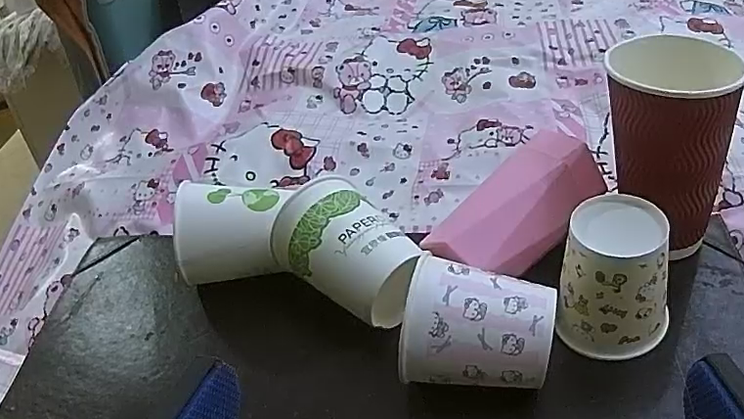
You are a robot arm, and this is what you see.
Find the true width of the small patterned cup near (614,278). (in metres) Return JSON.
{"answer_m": 0.058}
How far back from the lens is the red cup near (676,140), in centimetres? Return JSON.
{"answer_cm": 31.7}
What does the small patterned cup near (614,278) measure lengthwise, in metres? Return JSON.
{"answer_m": 0.092}
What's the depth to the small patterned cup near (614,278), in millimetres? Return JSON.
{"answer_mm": 293}
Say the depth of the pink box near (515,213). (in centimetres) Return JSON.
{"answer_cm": 35.2}
